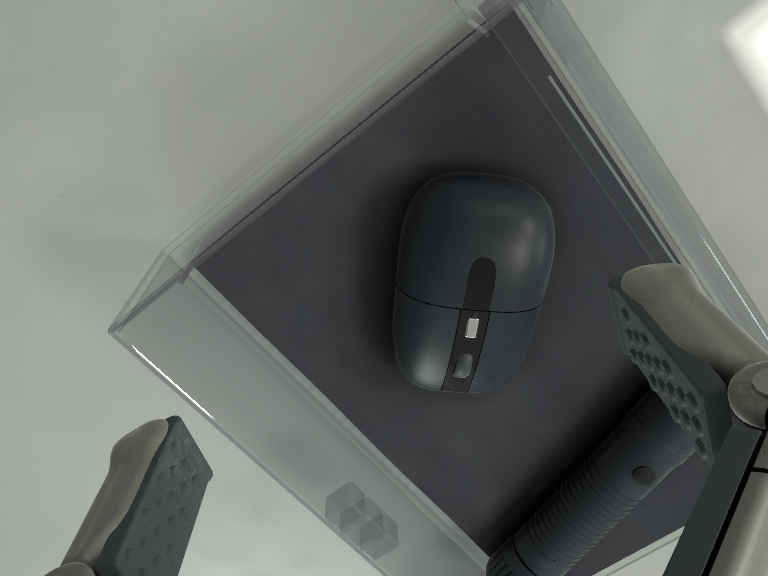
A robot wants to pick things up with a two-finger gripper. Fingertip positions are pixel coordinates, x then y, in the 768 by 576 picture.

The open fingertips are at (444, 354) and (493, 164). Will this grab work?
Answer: No

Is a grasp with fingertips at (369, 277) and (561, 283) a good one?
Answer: Yes

